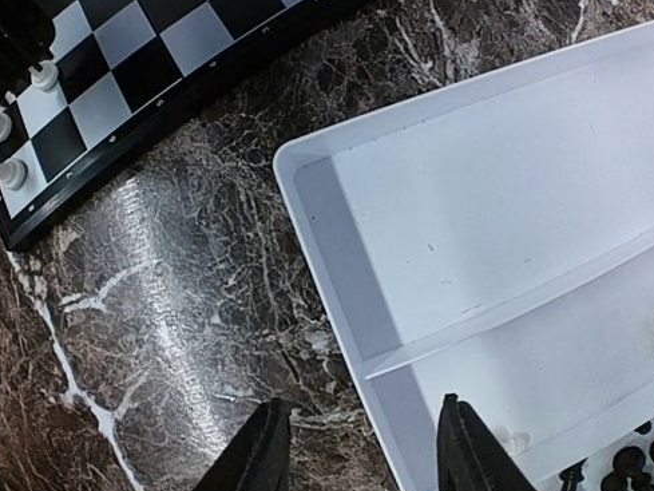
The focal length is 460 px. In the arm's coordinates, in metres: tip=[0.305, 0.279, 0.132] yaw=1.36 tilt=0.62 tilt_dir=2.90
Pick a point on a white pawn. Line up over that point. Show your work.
White pawn: pixel (10, 173)
Spot straight below the gripper: (360, 345)
Gap right in the image ≈ -0.190 m
Gap up in the image ≈ 0.079 m
Image right, in the arm's axes = (cos(yaw), sin(yaw)) = (cos(1.36), sin(1.36)) = (0.209, 0.978)
Image up, in the arm's axes = (-sin(yaw), cos(yaw)) = (-0.978, 0.209)
Move = gap right * image right + gap up * image up = -0.190 * (0.209, 0.978) + 0.079 * (-0.978, 0.209) = (-0.117, -0.169) m
New position = tip + move = (0.305, 0.279) + (-0.117, -0.169) = (0.188, 0.110) m
Distance to move = sqrt((-0.117)^2 + (-0.169)^2) = 0.206 m
Lined up before the move (within 0.02 m)? 0.206 >= 0.02, so no
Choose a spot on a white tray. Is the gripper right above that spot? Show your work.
White tray: pixel (500, 226)
Spot straight below the gripper: (360, 345)
Gap right in the image ≈ 0.069 m
Gap up in the image ≈ 0.055 m
Image right, in the arm's axes = (cos(yaw), sin(yaw)) = (cos(1.36), sin(1.36)) = (0.209, 0.978)
Image up, in the arm's axes = (-sin(yaw), cos(yaw)) = (-0.978, 0.209)
Move = gap right * image right + gap up * image up = 0.069 * (0.209, 0.978) + 0.055 * (-0.978, 0.209) = (-0.039, 0.079) m
New position = tip + move = (0.305, 0.279) + (-0.039, 0.079) = (0.266, 0.358) m
Distance to move = sqrt((-0.039)^2 + 0.079^2) = 0.088 m
Lined up (within 0.02 m)? 0.088 >= 0.02, so no
